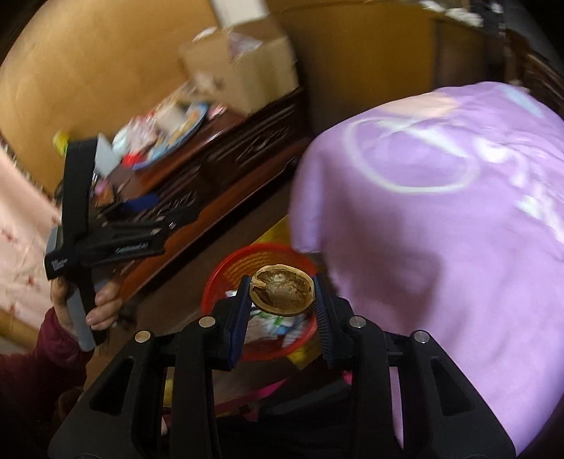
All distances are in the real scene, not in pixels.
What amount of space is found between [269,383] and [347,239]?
0.57 metres

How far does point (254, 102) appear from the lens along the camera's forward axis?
518 mm

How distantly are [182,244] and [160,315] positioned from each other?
36.4 cm

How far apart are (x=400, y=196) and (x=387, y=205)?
0.60 inches

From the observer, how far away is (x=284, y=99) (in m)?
0.57

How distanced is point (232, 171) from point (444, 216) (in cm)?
58.9

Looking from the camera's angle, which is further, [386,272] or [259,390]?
[259,390]

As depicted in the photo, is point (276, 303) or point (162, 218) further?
point (162, 218)

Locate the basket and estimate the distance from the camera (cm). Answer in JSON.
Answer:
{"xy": [225, 271], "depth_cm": 40.5}

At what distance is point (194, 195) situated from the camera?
0.60 meters

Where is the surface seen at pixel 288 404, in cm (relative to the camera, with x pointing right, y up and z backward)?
(0.7, -24.0, -21.9)

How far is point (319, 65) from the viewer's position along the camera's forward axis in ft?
1.66

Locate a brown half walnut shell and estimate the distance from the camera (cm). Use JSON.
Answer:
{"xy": [282, 288], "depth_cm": 11.6}

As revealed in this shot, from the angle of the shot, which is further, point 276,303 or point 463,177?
point 463,177

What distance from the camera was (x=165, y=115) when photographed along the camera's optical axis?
56.5 cm

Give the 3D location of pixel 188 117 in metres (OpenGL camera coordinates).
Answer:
(-0.297, 0.339, -0.576)

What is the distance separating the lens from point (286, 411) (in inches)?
8.41

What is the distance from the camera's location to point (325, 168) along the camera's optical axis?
26.7 centimetres

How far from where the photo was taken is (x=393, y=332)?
17.8 centimetres
